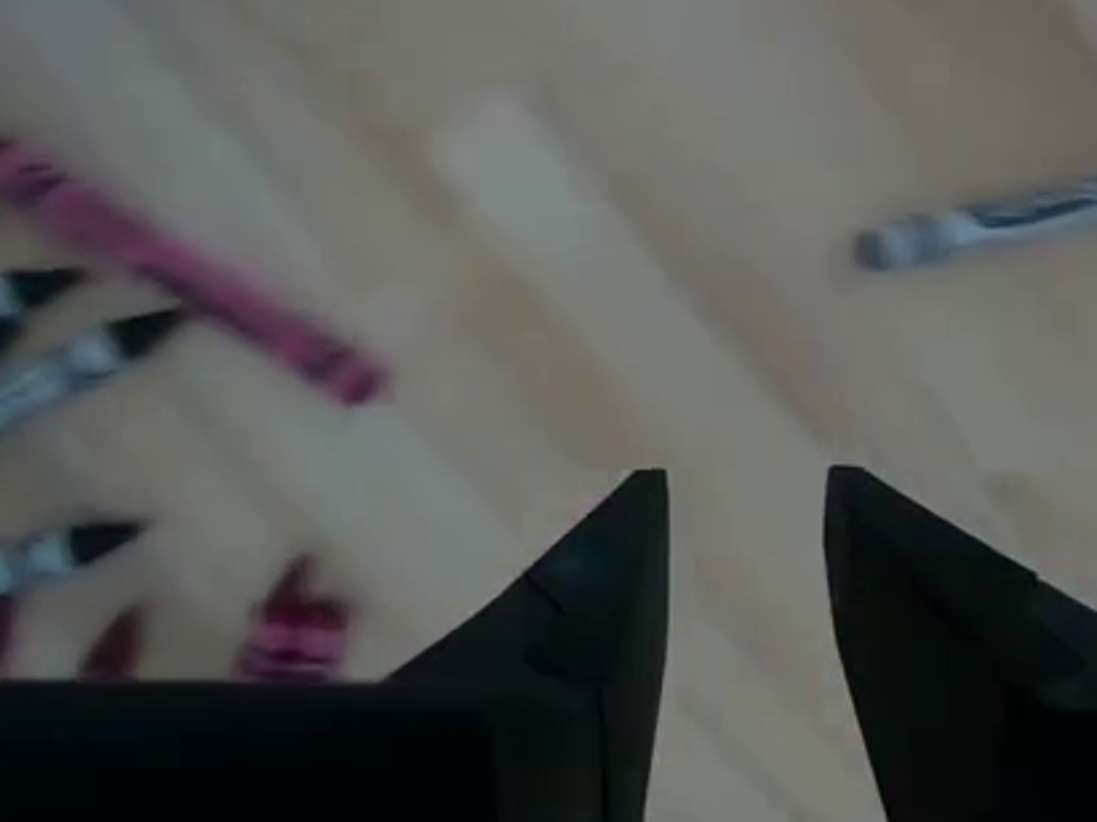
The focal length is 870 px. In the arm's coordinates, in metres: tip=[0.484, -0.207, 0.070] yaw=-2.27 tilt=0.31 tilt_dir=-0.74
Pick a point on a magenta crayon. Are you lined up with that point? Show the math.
Magenta crayon: pixel (172, 268)
Spot straight below the gripper: (709, 433)
Offset right in the image ≈ -0.104 m
Offset up in the image ≈ 0.031 m
Image right, in the arm's axes = (cos(yaw), sin(yaw)) = (cos(-2.27), sin(-2.27)) = (-0.644, -0.765)
Image up, in the arm's axes = (-sin(yaw), cos(yaw)) = (0.765, -0.644)
Move = offset right * image right + offset up * image up = -0.104 * (-0.644, -0.765) + 0.031 * (0.765, -0.644) = (0.091, 0.060) m
Target = tip + move = (0.484, -0.207) + (0.091, 0.060) = (0.575, -0.147) m
Distance to move = sqrt(0.091^2 + 0.060^2) = 0.109 m
Lined up (within 0.02 m)? 0.109 >= 0.02, so no
